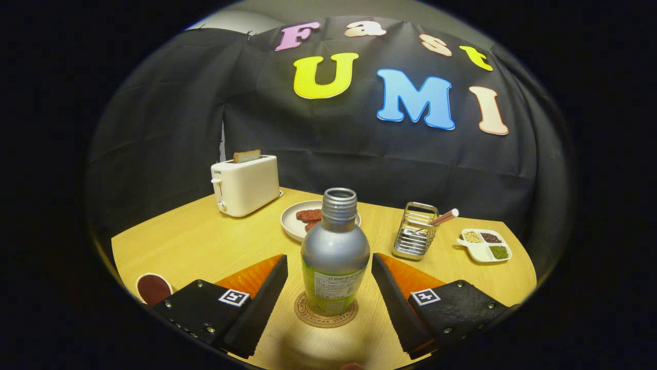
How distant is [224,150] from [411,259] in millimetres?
1147

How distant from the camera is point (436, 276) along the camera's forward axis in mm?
223

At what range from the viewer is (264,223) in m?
0.390

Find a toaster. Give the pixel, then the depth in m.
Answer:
(246, 185), 0.410 m

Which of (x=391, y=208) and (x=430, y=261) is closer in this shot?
(x=430, y=261)

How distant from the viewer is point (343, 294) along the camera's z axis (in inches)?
4.86

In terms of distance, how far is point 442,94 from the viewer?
40.6cm

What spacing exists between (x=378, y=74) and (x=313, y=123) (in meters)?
0.358

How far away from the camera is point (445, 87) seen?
38.9cm

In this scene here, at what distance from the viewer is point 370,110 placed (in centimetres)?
53.4

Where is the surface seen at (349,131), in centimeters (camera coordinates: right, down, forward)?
(6.4, -25.8, 58.8)

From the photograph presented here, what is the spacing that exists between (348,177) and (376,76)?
481 mm

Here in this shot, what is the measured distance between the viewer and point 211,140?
78.1 centimetres

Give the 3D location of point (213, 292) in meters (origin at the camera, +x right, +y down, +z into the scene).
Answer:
(-0.069, 0.067, 0.061)

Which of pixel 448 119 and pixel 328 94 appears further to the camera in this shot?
pixel 328 94

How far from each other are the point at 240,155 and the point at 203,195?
2.091 feet

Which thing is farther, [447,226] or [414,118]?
[414,118]

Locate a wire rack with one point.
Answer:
(414, 230)

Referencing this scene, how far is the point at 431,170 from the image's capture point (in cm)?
51.6

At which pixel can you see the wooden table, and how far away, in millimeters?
(205,242), 293 millimeters
